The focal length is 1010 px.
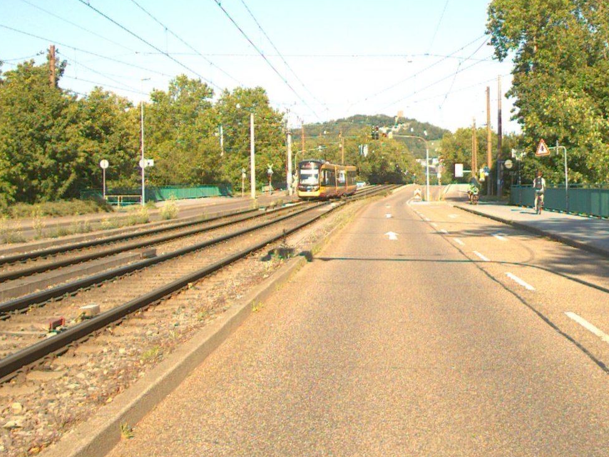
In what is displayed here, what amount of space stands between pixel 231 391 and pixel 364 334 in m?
2.94

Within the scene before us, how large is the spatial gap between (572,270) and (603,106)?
48886 mm

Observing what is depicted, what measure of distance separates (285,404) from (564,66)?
214 feet

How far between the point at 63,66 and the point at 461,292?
65.5 metres

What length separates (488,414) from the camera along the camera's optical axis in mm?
6852

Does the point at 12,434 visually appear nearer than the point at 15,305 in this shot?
Yes

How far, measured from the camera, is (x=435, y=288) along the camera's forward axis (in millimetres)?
15290

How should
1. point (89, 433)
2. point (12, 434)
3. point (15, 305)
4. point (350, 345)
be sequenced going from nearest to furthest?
1. point (89, 433)
2. point (12, 434)
3. point (350, 345)
4. point (15, 305)

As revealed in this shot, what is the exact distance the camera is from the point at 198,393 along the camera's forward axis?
767cm

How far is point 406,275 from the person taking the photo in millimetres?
17445

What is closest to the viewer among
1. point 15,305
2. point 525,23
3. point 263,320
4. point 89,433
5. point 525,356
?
point 89,433

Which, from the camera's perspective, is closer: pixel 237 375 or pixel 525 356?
pixel 237 375

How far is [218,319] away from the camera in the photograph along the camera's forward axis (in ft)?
35.6

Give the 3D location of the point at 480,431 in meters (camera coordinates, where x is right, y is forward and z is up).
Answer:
(1.12, 6.42, -1.23)

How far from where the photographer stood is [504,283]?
16193 mm

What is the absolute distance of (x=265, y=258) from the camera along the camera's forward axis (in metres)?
20.9

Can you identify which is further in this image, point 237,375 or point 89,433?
point 237,375

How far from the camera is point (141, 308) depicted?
12.8 meters

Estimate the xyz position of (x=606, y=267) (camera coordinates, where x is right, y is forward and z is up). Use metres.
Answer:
(5.94, 19.50, -0.75)

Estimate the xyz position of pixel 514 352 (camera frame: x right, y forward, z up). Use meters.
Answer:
(1.98, 9.42, -1.12)

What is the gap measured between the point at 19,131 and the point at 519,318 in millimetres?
44616

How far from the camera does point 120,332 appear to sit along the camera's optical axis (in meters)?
11.2

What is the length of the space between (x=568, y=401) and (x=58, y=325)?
589 centimetres
